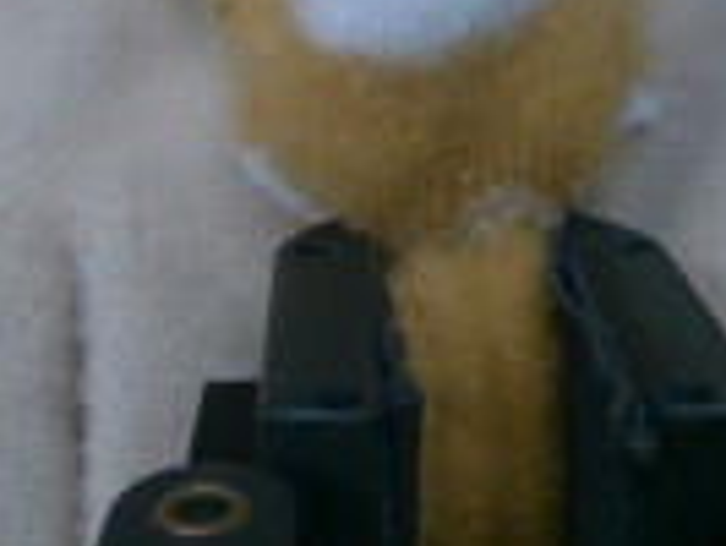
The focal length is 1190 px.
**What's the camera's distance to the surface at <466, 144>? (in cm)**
9.3 centimetres

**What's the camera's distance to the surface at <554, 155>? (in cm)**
9.4 centimetres

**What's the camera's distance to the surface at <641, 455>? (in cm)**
7.2 centimetres

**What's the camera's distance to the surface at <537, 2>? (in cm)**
9.2 centimetres

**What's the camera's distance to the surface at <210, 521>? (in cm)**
6.9 centimetres

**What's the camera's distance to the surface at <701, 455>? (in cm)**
7.2 centimetres

